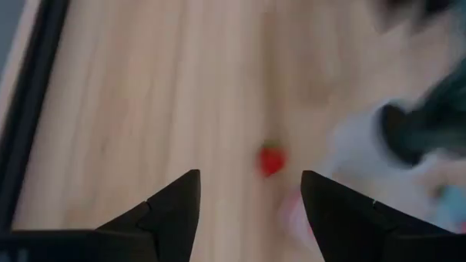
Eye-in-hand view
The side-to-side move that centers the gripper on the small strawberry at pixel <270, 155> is 1.6 in right.
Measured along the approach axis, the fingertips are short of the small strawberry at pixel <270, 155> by 7.2 in.
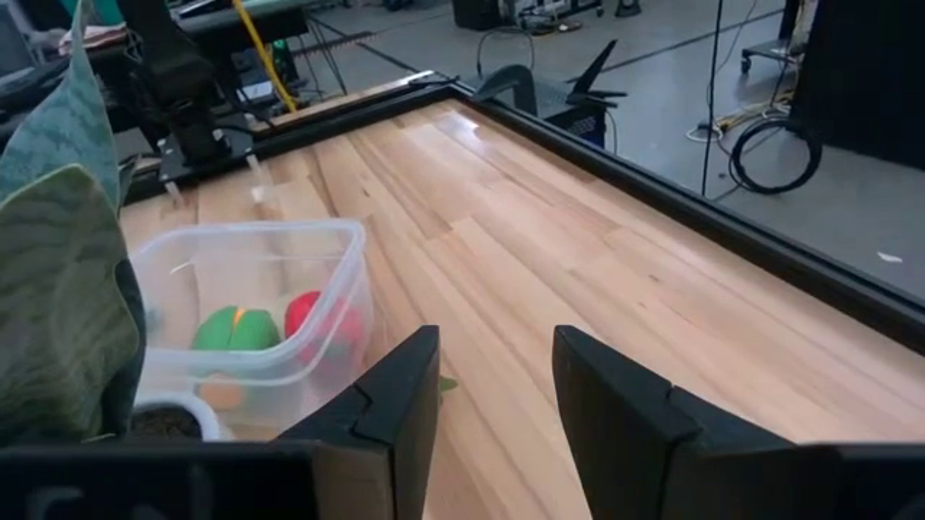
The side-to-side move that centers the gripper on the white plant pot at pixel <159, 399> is 6.1 in left.
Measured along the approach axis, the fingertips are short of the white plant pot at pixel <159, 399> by 3.6 in.
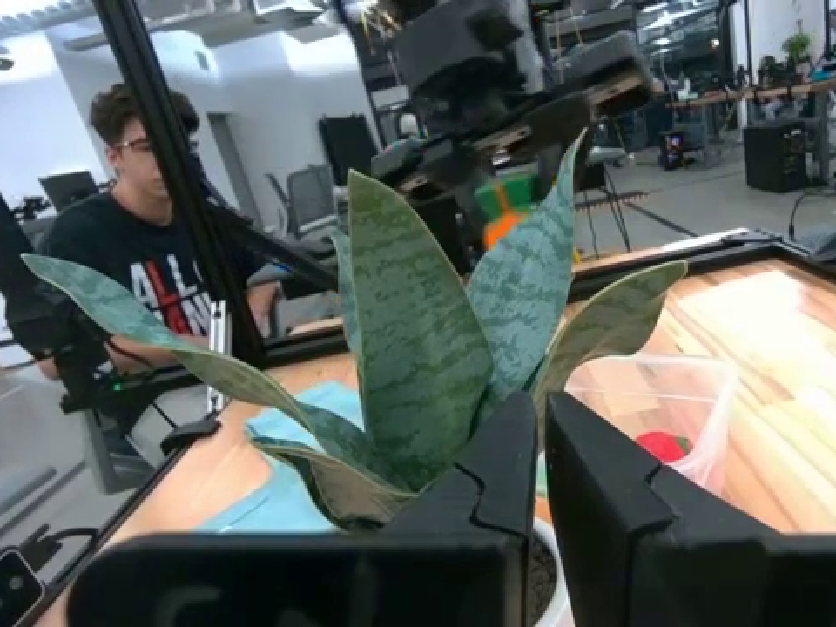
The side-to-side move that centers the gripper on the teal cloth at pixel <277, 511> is 7.0 in left.
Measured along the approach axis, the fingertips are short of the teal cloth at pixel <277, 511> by 10.4 in.
